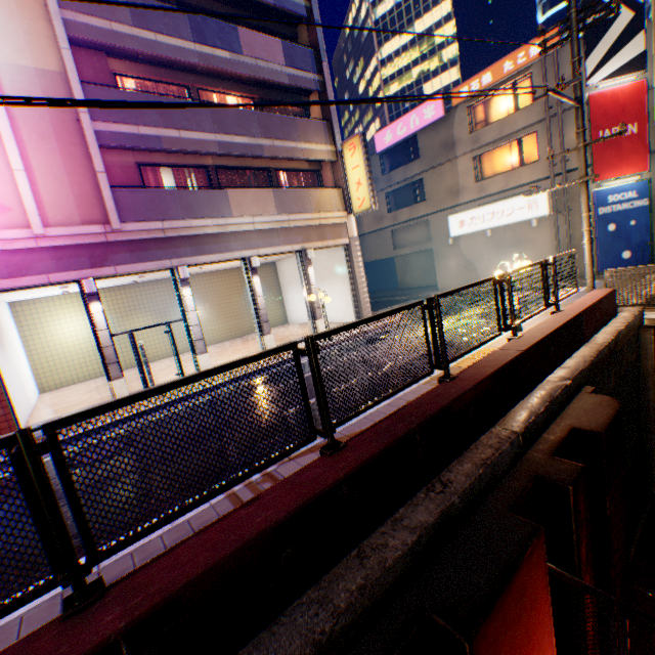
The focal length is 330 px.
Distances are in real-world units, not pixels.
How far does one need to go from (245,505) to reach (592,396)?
6.23 meters

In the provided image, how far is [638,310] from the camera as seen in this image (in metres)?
9.24

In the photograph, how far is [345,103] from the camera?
5.46 m

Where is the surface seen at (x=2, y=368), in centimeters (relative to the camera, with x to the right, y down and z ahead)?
(-977, 125, 985)

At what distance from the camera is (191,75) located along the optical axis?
13.3m

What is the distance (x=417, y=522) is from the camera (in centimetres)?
340

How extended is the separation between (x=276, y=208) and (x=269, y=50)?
6624 millimetres

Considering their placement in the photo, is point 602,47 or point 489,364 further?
point 602,47

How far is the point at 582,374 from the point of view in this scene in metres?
6.29

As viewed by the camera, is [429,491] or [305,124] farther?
[305,124]

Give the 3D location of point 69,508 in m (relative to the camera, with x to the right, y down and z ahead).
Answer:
(-4.55, 3.18, 5.77)

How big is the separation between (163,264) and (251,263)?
341 cm

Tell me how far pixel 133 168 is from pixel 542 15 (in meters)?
50.7

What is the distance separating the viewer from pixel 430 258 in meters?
30.2

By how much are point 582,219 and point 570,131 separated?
11306mm

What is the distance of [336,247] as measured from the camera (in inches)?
661

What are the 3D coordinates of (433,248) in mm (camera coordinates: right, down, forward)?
(7990, -5983, 24703)

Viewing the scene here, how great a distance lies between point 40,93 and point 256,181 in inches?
304

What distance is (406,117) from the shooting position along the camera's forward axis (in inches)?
925

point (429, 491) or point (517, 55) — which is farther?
point (517, 55)

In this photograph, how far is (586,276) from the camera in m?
9.88

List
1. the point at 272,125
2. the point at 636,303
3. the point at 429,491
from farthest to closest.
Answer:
1. the point at 272,125
2. the point at 636,303
3. the point at 429,491

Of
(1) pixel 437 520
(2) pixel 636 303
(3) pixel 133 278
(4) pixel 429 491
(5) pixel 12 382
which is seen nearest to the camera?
(1) pixel 437 520
